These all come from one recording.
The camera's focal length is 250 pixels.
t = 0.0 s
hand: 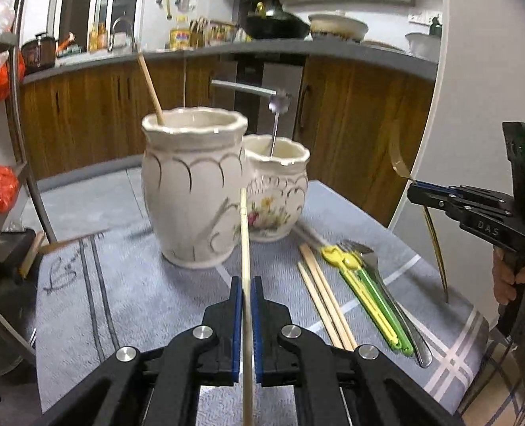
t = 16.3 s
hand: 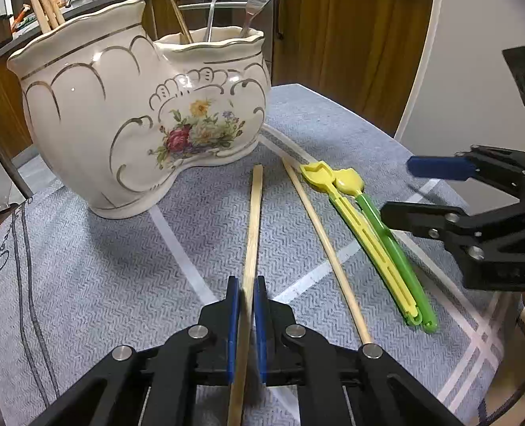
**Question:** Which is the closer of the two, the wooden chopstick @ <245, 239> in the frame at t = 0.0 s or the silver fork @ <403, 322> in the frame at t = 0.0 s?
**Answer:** the wooden chopstick

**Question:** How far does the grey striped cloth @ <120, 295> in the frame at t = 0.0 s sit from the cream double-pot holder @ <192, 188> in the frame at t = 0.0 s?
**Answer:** around 115 mm

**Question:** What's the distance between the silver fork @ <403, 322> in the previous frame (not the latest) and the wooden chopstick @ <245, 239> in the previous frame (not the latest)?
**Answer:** around 171 mm

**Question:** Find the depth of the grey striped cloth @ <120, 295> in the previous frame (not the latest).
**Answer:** around 177 mm

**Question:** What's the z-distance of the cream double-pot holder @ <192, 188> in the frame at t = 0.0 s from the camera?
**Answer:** around 166 mm

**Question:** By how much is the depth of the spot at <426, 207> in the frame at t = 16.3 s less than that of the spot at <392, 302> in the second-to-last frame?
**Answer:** 89 mm

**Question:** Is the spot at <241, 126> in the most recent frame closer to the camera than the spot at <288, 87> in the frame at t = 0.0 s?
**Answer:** yes

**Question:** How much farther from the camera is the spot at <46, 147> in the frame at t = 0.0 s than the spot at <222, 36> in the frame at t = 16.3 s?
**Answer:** 862 mm

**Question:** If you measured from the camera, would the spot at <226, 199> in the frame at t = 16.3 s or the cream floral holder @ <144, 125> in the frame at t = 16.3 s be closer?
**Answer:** the cream floral holder @ <144, 125> in the frame at t = 16.3 s

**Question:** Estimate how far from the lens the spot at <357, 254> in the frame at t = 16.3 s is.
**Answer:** around 143 mm

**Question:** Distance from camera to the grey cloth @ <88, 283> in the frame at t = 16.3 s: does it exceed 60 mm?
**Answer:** yes

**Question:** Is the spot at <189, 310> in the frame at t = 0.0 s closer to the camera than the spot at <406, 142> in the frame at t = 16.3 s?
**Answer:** yes

